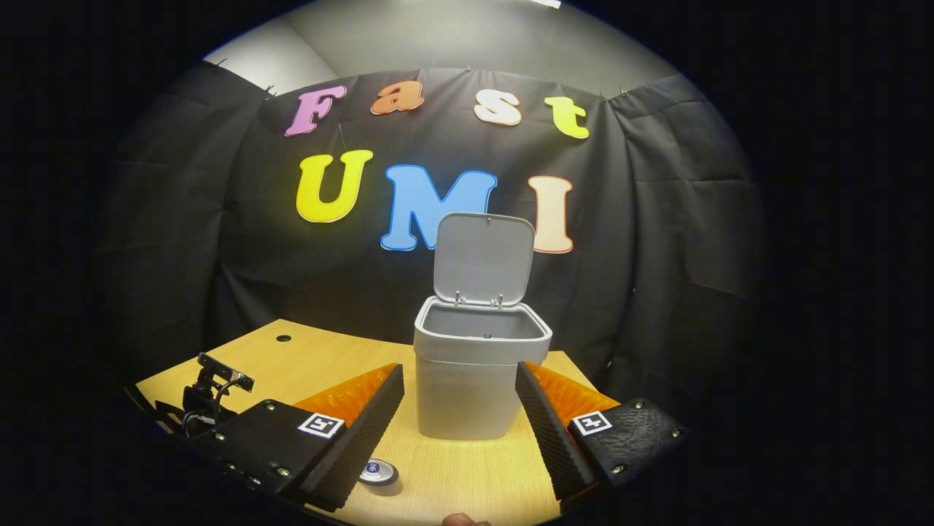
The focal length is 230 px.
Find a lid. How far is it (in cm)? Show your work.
Position in the image: (484, 247)
Opposite edges: (435, 255), (531, 263)
Apparent size = sqrt((531 - 435)**2 + (263 - 255)**2) = 96 px
True size ~ 19.8 cm
Distance from the camera = focal length * true size / apparent size = 230 * 19.8 / 96 = 47.4 cm
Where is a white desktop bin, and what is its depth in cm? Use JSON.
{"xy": [481, 331], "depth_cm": 49.0}
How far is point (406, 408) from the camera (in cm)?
42.2
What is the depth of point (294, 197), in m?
0.64
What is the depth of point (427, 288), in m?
0.72
